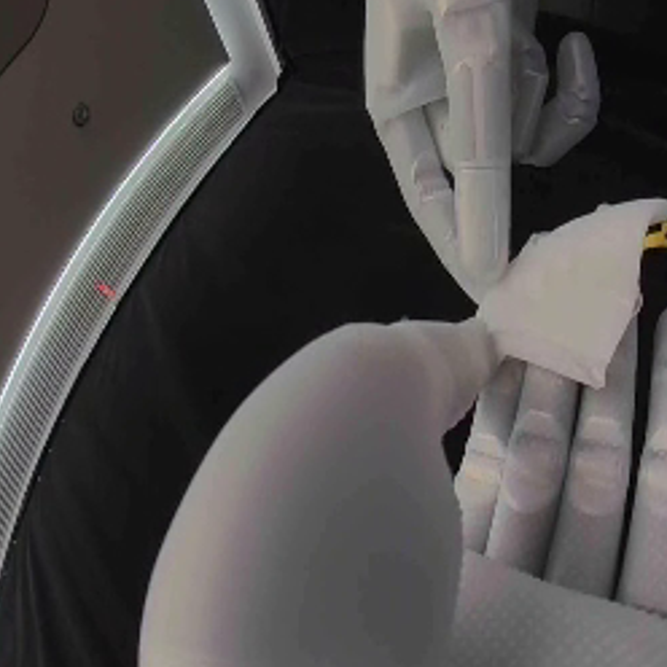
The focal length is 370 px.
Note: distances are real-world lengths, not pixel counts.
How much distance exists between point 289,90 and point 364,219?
0.84 meters

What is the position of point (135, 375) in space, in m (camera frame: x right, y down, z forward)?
(-0.623, 0.091, 1.070)

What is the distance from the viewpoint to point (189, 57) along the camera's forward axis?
124.3 centimetres

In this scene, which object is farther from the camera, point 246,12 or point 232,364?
point 246,12

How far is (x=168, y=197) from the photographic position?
1324 millimetres

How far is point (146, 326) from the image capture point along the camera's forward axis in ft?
3.76

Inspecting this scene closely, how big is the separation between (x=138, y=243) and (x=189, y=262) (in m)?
0.28

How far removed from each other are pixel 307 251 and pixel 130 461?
0.68 metres

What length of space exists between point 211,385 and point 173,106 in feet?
3.02

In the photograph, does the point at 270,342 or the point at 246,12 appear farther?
the point at 246,12

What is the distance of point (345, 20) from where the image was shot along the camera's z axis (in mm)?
1180

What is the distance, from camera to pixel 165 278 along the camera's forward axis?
121.3 cm

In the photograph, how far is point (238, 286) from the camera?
1039 mm

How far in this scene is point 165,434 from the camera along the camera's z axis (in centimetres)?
92.2

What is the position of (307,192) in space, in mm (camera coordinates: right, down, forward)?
(-84, -345, 1099)

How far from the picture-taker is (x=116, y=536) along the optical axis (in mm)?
854

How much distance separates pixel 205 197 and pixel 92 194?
419mm

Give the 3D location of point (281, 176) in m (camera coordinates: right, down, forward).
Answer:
(-0.183, -0.420, 1.194)

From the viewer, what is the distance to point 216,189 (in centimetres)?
132.5

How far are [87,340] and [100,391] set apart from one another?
206 mm

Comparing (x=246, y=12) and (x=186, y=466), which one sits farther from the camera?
(x=246, y=12)
